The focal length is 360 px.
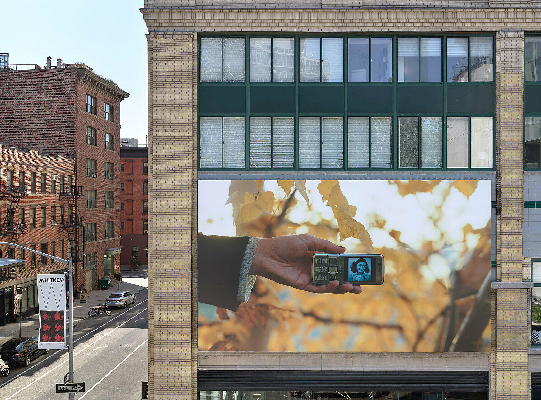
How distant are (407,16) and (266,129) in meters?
6.93

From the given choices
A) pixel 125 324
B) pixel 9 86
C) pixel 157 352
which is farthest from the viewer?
pixel 9 86

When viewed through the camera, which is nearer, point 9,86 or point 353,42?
point 353,42

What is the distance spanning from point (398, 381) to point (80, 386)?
470 inches

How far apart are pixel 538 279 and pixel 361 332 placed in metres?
7.29

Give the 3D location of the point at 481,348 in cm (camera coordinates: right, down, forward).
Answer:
(800, 561, 1353)

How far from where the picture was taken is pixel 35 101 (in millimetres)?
39750

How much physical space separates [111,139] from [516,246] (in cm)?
4733

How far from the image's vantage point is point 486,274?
13.6m

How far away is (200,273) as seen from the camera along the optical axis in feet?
44.3

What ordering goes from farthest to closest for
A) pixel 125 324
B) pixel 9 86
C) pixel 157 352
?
pixel 9 86
pixel 125 324
pixel 157 352

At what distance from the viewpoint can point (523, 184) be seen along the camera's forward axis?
13.9 m

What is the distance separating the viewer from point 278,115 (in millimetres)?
13922

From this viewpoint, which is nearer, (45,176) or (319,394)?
(319,394)

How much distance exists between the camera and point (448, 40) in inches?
555

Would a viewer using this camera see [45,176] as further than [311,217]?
Yes

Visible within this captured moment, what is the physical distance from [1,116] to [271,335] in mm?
42095

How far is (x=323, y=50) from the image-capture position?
46.1ft

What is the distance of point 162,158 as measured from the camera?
44.7 ft

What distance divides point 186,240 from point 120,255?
4797 centimetres

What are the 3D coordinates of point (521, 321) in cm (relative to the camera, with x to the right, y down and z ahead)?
(958, 465, 1364)

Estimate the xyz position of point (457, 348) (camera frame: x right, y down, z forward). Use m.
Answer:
(7.07, 5.62, 13.50)

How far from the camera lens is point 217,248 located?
44.3 feet
